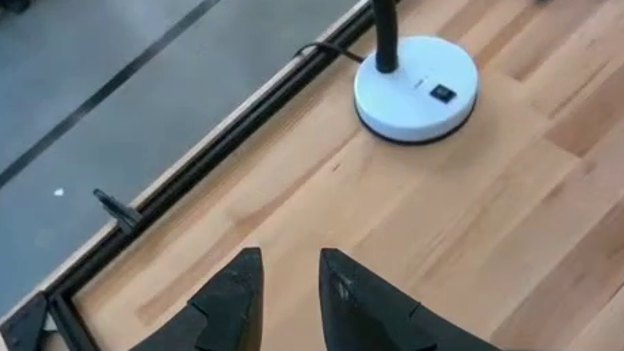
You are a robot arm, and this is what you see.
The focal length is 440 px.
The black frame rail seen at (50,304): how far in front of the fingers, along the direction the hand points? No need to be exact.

12 in

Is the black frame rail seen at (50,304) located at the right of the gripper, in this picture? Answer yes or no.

No

